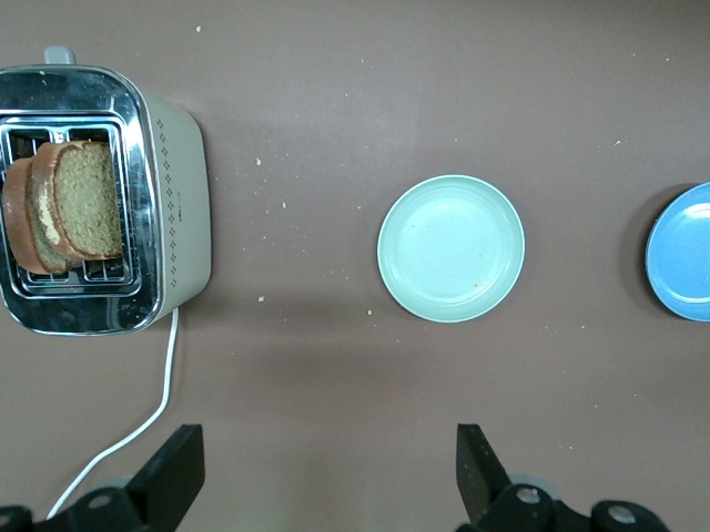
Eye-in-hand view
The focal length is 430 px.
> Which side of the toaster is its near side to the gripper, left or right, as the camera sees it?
right
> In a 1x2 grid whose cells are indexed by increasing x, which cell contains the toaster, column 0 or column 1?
column 0
